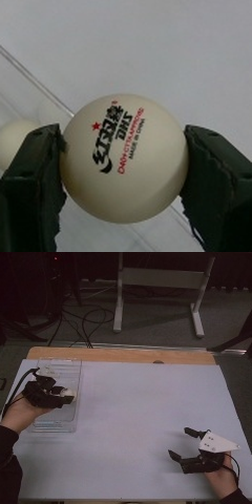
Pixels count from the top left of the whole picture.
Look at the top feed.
From the camera, how far is the spot at pixel x=178, y=76 in cm? No need to be exact. Say it as you would aloud.
twenty-eight centimetres
I'd like to know the distance between the spot at pixel x=73, y=11 and the spot at pixel x=199, y=51. Measure in cm. No need to be exact. Say it as you would aloud.
twelve centimetres
Please give distance of the spot at pixel x=178, y=76 from the spot at pixel x=218, y=39. Measure in cm. No need to be exact. Say it as you would aloud.
six centimetres
Please give distance of the spot at pixel x=21, y=125 from the spot at pixel x=96, y=220. Measure in cm. No need to be exact. Say it as you would aloud.
eight centimetres
Along the viewing direction, how far away is the spot at pixel x=218, y=39 in cm? No need to be exact. Say it as you would aloud.
thirty centimetres
Compare the depth of the spot at pixel x=21, y=125 and the spot at pixel x=209, y=80. Which is farther?
the spot at pixel x=209, y=80
Range to the spot at pixel x=199, y=51 in cm? No need to be exact. Say it as you would aloud.
twenty-nine centimetres
Which of the spot at pixel x=96, y=220 and the spot at pixel x=73, y=11 is the camera farther from?
the spot at pixel x=73, y=11
